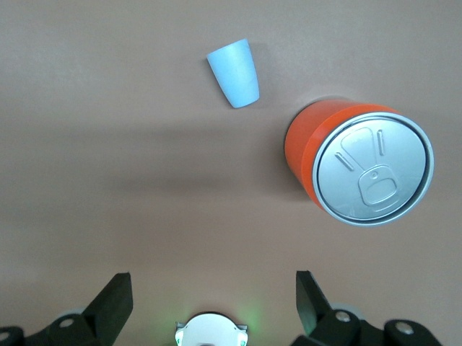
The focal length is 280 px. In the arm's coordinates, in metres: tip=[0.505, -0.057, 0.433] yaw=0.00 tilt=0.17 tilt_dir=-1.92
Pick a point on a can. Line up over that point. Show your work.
Can: at (362, 158)
Spot straight below the gripper: (238, 144)
Gap right in the image ≈ 0.173 m
Gap up in the image ≈ 0.018 m (measured in the arm's xy plane; from this camera angle, the point appears below the landing spot)
Image right, in the arm's axes = (cos(yaw), sin(yaw)) = (cos(0.00), sin(0.00)) = (1.000, 0.000)
Image up, in the arm's axes = (-sin(yaw), cos(yaw)) = (0.000, 1.000)
Move = gap right × image right + gap up × image up = 0.173 × (1.000, 0.000) + 0.018 × (0.000, 1.000) = (0.173, 0.018) m
New position = tip + move = (0.505, -0.057) + (0.173, 0.018) = (0.678, -0.039) m
Length of the move = √(0.173² + 0.018²) = 0.174 m
Lined up before moving (within 0.02 m)? 0.174 ≥ 0.02, so no
